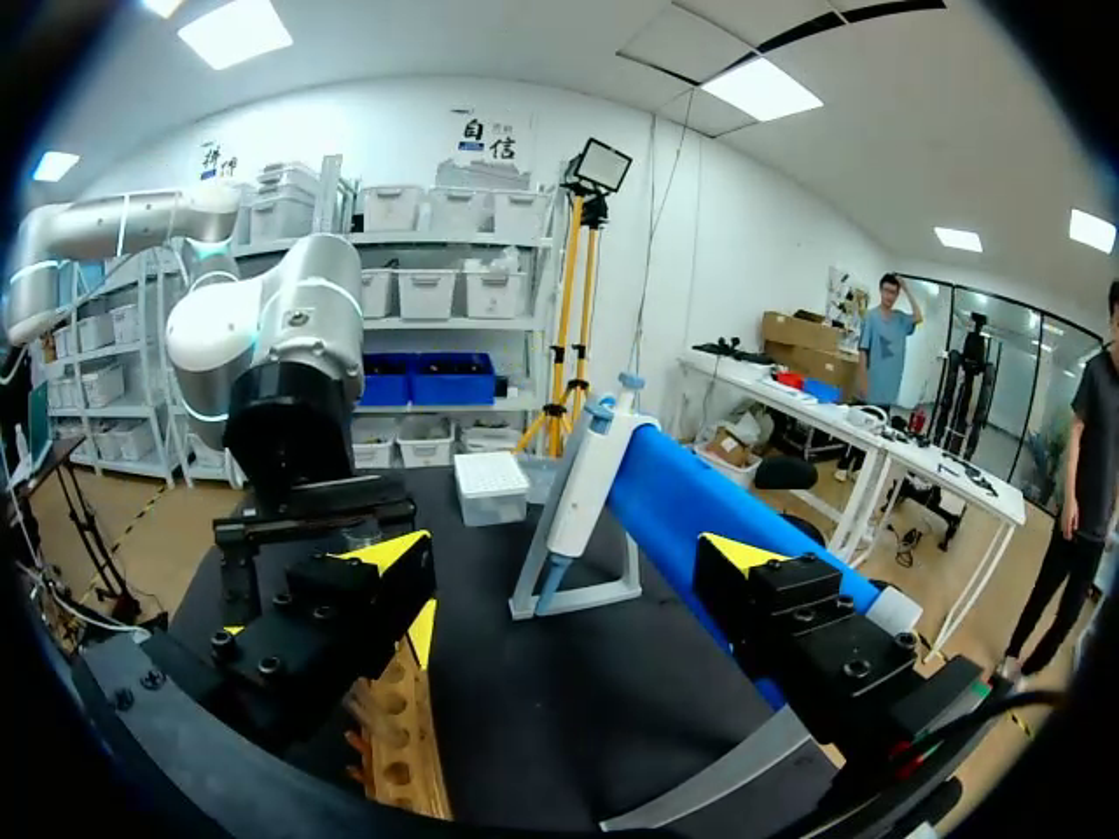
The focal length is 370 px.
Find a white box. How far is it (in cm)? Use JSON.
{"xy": [492, 481], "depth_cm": 55.7}
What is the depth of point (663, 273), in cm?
252.8
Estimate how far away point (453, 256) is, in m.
1.93
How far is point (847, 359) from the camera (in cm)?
234.9
